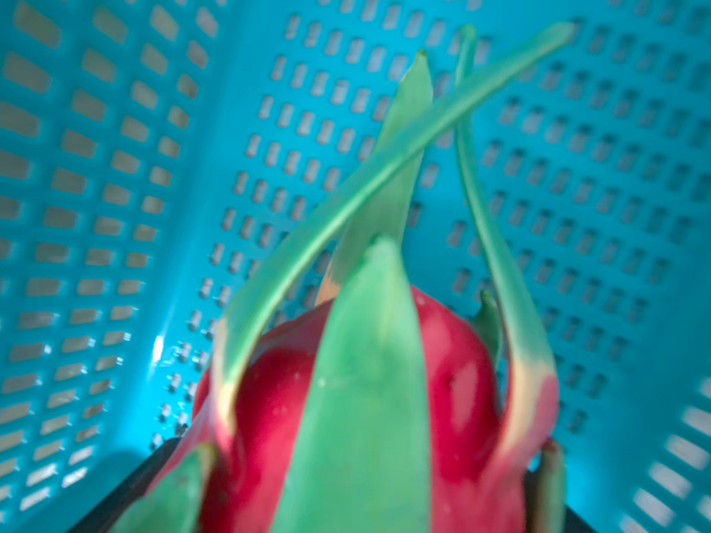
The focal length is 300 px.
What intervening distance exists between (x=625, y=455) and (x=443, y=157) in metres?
0.131

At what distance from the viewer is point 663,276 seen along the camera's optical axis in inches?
4.64

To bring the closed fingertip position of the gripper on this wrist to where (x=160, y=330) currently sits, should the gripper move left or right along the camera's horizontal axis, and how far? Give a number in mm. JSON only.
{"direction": "left", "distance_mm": 88}

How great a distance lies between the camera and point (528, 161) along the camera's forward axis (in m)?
0.119

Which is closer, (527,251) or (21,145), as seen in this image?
(21,145)

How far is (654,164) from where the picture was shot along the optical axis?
0.379 feet

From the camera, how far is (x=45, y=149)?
8.2 centimetres

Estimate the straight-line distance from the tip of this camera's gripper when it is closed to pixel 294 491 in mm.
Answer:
40

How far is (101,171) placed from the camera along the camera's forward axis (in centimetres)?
9.5

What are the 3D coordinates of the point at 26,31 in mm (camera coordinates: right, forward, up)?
(-81, 72, 54)

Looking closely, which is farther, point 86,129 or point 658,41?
point 658,41

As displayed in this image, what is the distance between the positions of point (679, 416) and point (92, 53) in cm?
22.8

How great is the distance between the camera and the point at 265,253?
5.08 inches

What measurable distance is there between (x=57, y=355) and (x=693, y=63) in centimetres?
24.7

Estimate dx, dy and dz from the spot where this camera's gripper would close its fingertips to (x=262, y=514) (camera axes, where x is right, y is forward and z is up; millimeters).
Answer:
(-15, -37, 8)

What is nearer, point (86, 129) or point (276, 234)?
point (86, 129)

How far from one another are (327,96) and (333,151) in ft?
0.067

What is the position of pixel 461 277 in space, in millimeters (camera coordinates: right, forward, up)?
(43, 125, -4)

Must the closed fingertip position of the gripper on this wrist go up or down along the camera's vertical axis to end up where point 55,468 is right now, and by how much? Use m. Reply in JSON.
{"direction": "down", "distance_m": 0.026}

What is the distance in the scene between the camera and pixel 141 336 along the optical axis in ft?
0.428

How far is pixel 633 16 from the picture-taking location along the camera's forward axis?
114mm

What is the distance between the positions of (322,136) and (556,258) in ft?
0.341

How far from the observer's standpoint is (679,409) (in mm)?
115

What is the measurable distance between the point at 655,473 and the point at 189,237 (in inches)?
8.11

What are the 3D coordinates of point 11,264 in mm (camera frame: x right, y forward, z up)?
(-101, 83, 1)
